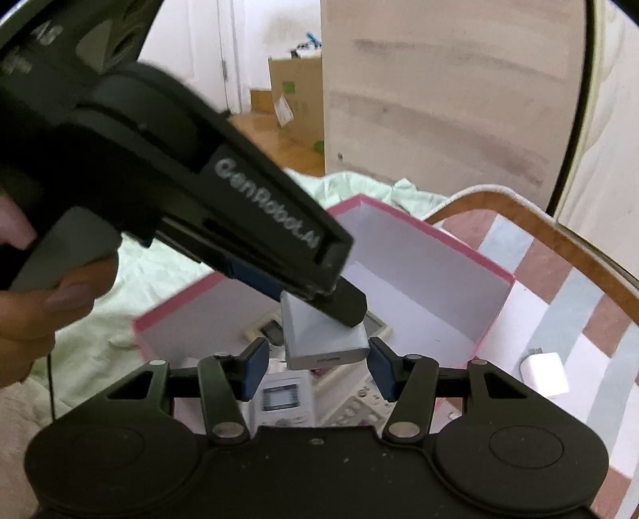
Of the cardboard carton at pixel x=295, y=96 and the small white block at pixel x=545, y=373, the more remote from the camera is the cardboard carton.
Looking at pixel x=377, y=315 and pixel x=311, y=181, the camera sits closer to pixel x=377, y=315.
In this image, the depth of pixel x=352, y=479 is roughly 0.045 metres.
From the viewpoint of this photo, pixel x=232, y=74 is 1.126 metres away.
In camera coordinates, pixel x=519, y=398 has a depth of 0.064 metres.
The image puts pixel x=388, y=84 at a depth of 0.384 metres.
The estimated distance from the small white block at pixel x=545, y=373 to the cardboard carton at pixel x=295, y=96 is 0.783 metres.
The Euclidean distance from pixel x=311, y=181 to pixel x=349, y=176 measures 0.075 metres.
